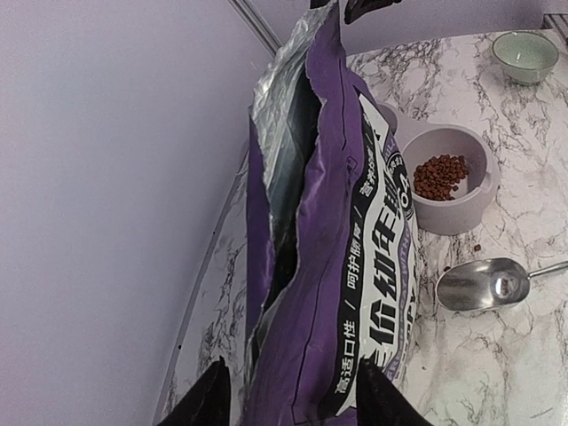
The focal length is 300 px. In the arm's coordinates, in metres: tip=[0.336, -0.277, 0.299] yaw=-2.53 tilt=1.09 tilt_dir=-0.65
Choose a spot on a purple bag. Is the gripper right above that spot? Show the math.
Purple bag: at (308, 129)
Going straight down, the gripper lands at: (415, 376)
Offset right in the picture ≈ 0.019 m (as if seen from straight overhead; perspective puts the point's pixel left of the landing spot)
Offset up in the picture ≈ 0.092 m
Picture right, in the arm's axes = (cos(yaw), sin(yaw)) = (cos(-2.53), sin(-2.53)) = (-0.819, -0.574)
Picture up, in the arm's axes = (-sin(yaw), cos(yaw)) = (0.574, -0.819)
Move = offset right · picture right + offset up · picture up = 0.019 · (-0.819, -0.574) + 0.092 · (0.574, -0.819) = (0.037, -0.086) m
Target = tip + move = (0.336, -0.277) + (0.037, -0.086) = (0.373, -0.363) m
Distance to move = √(0.037² + (-0.086)²) = 0.094 m
Lined up (within 0.02 m)? 0.094 ≥ 0.02, so no
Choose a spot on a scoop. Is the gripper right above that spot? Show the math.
Scoop: at (492, 283)
Going straight down, the gripper lands at: (415, 376)
Offset right in the picture ≈ 0.109 m
Offset up in the picture ≈ 0.085 m
Picture right, in the arm's axes = (cos(yaw), sin(yaw)) = (cos(-2.53), sin(-2.53)) = (-0.819, -0.574)
Picture up, in the arm's axes = (-sin(yaw), cos(yaw)) = (0.574, -0.819)
Move = offset right · picture right + offset up · picture up = 0.109 · (-0.819, -0.574) + 0.085 · (0.574, -0.819) = (-0.040, -0.132) m
Target = tip + move = (0.336, -0.277) + (-0.040, -0.132) = (0.296, -0.409) m
Distance to move = √((-0.040)² + (-0.132)²) = 0.138 m
Lined up (within 0.02 m)? 0.138 ≥ 0.02, so no
